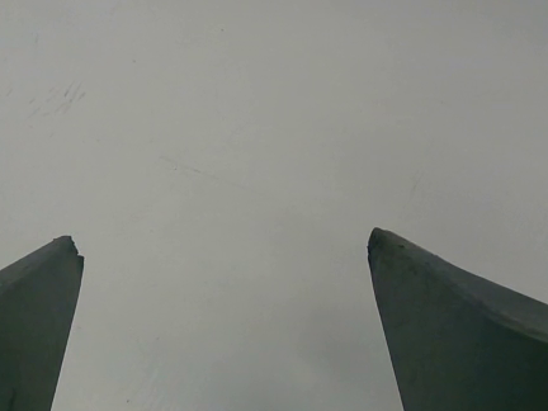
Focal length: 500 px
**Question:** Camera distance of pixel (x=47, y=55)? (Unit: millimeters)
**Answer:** The depth is 484mm.

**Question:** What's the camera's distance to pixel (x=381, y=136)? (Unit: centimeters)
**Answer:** Depth: 35.9cm.

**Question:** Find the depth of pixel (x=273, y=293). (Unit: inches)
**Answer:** Around 12.5in.

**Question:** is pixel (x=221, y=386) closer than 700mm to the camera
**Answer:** Yep.

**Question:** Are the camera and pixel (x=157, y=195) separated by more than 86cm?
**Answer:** Nope.

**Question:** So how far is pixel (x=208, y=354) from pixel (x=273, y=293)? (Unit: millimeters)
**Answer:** ~55mm

